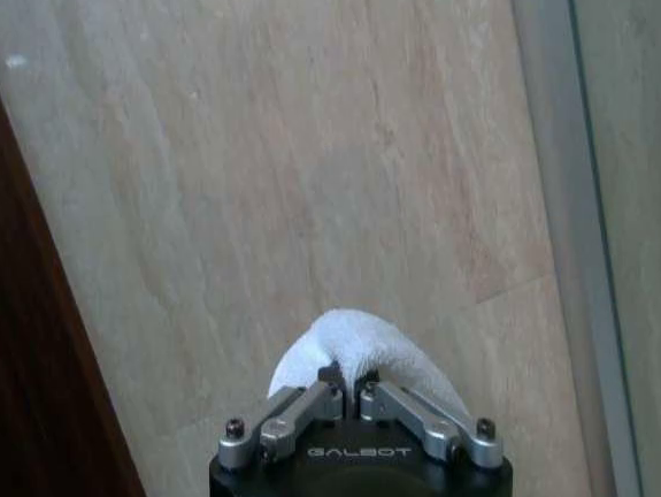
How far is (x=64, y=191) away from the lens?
14.31 inches

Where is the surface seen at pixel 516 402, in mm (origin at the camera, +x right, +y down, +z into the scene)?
(190, 117, 375)

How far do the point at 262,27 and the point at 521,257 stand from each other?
0.294 m

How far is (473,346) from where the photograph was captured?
372 millimetres

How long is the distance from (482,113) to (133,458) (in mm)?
450

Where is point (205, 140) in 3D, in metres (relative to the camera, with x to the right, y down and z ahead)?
(-0.119, -0.077, 0.356)

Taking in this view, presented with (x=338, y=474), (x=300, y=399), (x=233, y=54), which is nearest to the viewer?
(x=338, y=474)

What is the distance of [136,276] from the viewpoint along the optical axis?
374 mm

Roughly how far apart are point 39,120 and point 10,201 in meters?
0.064

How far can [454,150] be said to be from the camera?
352mm

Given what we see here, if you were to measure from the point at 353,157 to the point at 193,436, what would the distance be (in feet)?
0.914

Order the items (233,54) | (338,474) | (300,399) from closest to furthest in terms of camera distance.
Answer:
1. (338,474)
2. (300,399)
3. (233,54)

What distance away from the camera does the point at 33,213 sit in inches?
14.04

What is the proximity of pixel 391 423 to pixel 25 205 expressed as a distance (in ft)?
1.268

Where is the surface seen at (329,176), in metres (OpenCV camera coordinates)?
(0.000, -0.051, 0.358)

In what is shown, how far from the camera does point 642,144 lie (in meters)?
0.351

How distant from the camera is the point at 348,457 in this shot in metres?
0.127

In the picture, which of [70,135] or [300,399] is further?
[70,135]

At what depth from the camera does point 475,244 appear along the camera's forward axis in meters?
0.361

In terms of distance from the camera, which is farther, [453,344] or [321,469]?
[453,344]

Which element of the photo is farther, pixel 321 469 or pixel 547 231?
pixel 547 231

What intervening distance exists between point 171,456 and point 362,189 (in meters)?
0.298

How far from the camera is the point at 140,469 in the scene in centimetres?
40.4
